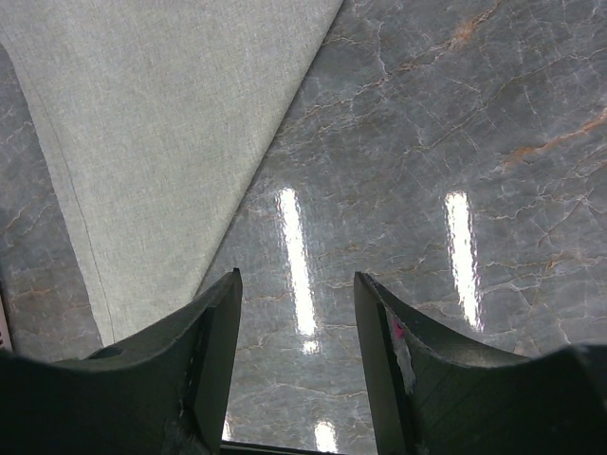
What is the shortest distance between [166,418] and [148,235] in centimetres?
35.0

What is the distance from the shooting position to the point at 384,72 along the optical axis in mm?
294

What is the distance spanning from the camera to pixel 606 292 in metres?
0.275

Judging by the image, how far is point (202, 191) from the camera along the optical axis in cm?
36.1

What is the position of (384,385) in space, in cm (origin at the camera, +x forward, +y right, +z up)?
(9.8, 2.2, -4.2)

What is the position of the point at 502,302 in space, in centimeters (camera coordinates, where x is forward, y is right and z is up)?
(29.8, 16.2, -6.0)

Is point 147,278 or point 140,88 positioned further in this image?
point 147,278

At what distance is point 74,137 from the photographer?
0.396m

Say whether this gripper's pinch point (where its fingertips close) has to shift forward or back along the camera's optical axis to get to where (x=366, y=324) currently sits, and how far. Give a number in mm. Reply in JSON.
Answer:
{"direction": "back", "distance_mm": 26}

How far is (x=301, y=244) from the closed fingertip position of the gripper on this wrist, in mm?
192

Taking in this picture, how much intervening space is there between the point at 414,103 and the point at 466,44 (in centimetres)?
5.4

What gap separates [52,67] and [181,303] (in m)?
0.285

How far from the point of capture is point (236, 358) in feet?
1.264

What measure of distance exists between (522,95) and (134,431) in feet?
1.018

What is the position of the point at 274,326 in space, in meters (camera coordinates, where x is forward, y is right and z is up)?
(0.365, -0.027, -0.096)

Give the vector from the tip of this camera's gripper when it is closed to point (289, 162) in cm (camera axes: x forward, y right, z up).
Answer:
(18.1, -0.9, 7.9)

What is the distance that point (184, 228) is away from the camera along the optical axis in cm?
37.5

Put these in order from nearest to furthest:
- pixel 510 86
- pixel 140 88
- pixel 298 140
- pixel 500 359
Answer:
pixel 500 359 < pixel 510 86 < pixel 298 140 < pixel 140 88

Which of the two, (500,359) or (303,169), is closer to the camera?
(500,359)

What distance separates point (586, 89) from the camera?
257 mm

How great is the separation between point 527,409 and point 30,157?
51.6cm

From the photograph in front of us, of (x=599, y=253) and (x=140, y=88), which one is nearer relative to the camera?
(x=599, y=253)

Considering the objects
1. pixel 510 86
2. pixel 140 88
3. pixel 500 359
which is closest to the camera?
pixel 500 359

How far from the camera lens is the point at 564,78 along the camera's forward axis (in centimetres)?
25.9

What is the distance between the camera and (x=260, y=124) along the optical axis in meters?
0.331

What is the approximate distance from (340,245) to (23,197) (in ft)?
1.256

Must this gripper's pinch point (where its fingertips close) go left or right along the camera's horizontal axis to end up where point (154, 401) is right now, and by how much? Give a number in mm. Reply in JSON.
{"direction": "left", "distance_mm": 23}
